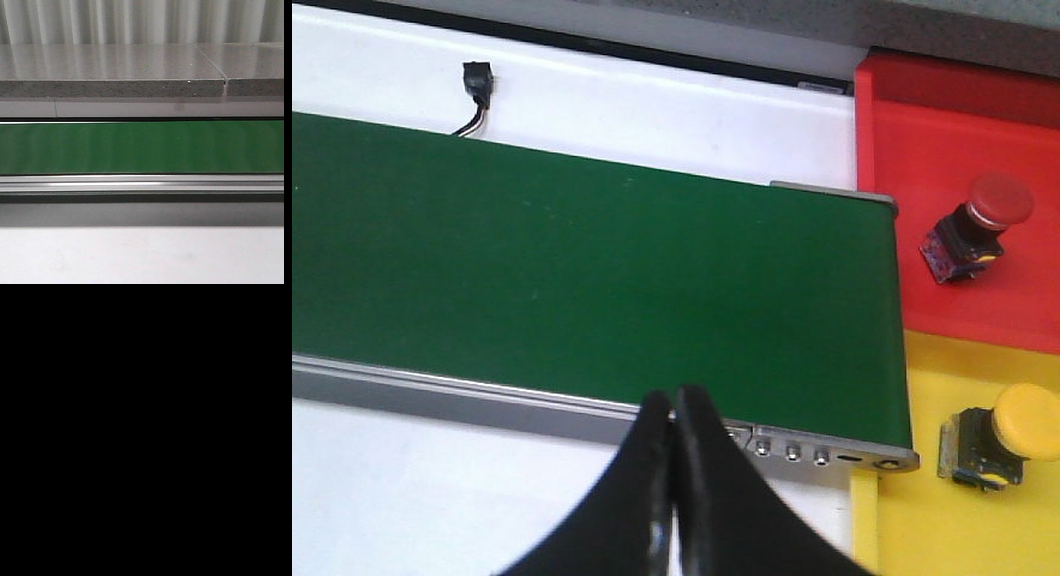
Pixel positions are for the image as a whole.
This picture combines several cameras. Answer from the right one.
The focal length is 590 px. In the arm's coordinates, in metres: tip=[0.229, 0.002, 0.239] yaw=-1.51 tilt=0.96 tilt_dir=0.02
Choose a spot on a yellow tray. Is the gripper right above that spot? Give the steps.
Yellow tray: at (892, 529)
Where the gripper would land: (666, 567)
Offset right in the image: about 0.126 m
Offset up in the image: about 0.029 m
Image right, in the arm's axes = (cos(yaw), sin(yaw)) = (cos(-1.51), sin(-1.51)) = (0.061, -0.998)
Image up, in the arm's axes = (-sin(yaw), cos(yaw)) = (0.998, 0.061)
Move = offset right * image right + offset up * image up = 0.126 * (0.061, -0.998) + 0.029 * (0.998, 0.061) = (0.037, -0.124) m
Target = tip + move = (0.229, 0.002) + (0.037, -0.124) = (0.266, -0.122) m
Distance to move = sqrt(0.037^2 + (-0.124)^2) = 0.129 m
Lined up (within 0.02 m)? 0.129 >= 0.02, so no
